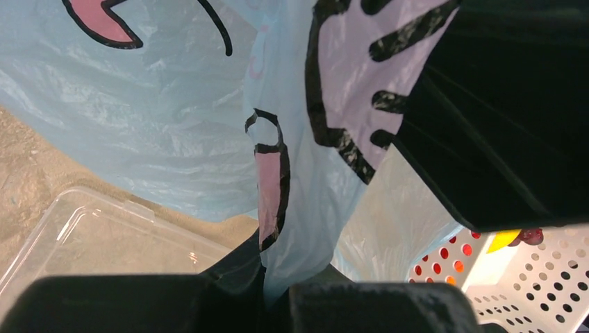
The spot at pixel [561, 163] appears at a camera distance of 6.4 cm.
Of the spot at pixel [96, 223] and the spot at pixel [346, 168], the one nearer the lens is the spot at pixel [346, 168].
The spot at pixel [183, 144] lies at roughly 18.8 cm from the camera.
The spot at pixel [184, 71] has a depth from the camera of 17.4 cm.
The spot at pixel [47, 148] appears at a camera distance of 17.0 cm.
